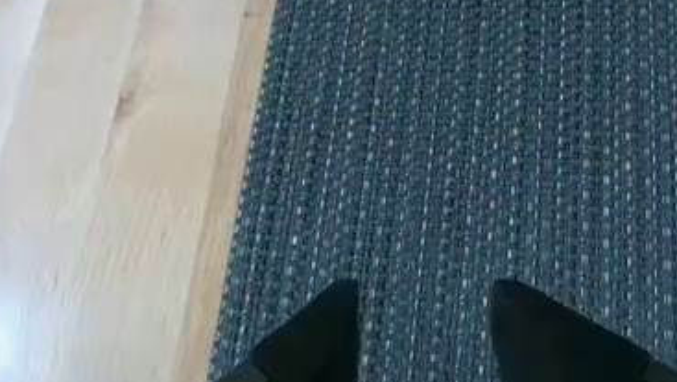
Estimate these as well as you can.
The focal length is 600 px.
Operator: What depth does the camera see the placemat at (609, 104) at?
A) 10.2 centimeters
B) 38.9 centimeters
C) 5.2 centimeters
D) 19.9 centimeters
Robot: D)
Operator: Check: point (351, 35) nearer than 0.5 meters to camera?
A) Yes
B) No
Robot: A)
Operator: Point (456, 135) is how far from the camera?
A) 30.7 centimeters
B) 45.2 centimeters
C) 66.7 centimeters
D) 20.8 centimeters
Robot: D)
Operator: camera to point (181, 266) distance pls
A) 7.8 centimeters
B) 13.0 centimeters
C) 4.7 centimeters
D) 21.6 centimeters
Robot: D)
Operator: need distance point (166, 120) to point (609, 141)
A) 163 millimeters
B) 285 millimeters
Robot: A)
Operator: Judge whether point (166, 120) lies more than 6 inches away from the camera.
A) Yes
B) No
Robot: A)
